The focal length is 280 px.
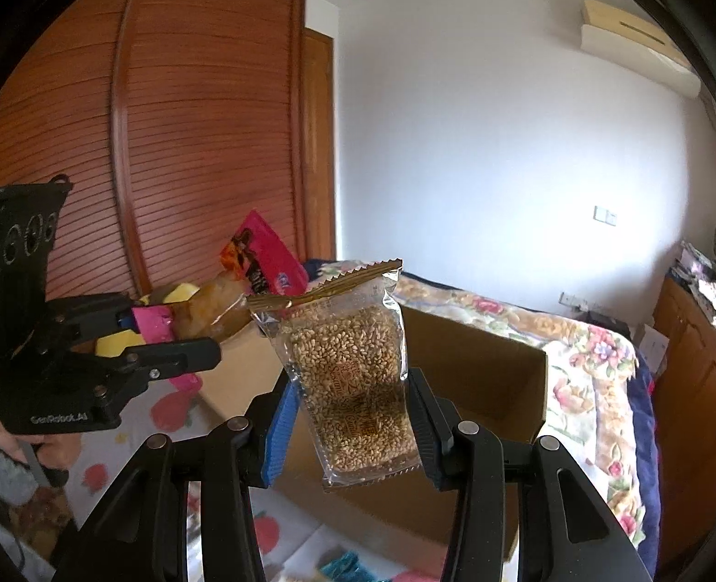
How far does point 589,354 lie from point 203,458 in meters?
1.13

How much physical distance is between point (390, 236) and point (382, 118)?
882 mm

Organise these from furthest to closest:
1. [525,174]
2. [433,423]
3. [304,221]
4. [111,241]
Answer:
[525,174]
[304,221]
[111,241]
[433,423]

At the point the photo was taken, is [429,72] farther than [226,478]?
Yes

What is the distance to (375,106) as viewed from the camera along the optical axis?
5.596ft

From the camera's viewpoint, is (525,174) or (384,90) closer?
(525,174)

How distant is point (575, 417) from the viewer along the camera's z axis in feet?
1.82

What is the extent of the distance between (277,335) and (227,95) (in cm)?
97.9

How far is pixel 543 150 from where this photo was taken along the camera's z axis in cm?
126.6

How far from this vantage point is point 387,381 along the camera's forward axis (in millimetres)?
110

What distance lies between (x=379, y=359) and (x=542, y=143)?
1817mm

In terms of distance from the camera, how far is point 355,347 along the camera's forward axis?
0.11 meters

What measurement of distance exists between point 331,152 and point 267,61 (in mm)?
1228

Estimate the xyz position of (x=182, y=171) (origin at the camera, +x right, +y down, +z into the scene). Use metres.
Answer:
(-0.523, -0.362, 0.676)

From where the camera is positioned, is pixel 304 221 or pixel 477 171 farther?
pixel 477 171

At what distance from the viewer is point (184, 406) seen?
32.1 cm

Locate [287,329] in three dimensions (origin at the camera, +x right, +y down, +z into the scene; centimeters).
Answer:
(-2.7, 1.5, 10.6)

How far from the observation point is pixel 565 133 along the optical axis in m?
1.14

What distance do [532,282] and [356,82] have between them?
1872 millimetres

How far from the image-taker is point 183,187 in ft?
2.29

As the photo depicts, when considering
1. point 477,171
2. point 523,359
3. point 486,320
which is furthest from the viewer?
point 477,171

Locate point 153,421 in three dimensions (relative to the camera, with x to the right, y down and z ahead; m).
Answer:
(-0.282, 0.179, 0.285)

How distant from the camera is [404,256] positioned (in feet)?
6.88
